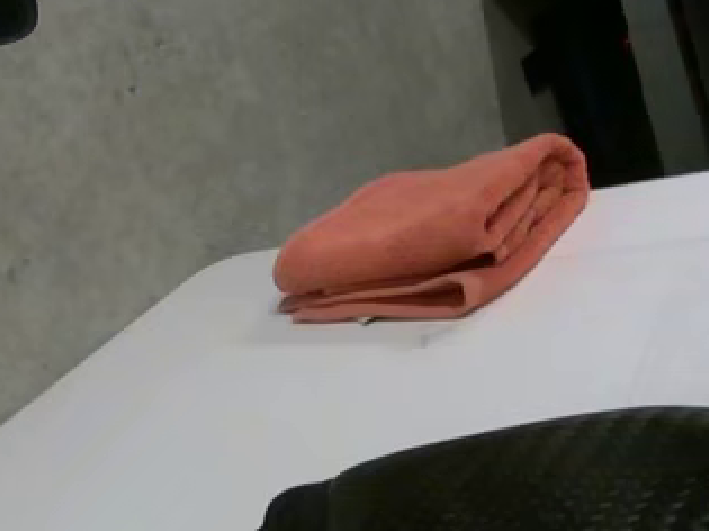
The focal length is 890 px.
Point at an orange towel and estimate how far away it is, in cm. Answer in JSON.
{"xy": [426, 244], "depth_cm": 62.8}
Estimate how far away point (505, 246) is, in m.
0.622
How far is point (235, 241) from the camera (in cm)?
104.5
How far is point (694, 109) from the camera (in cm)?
163.0
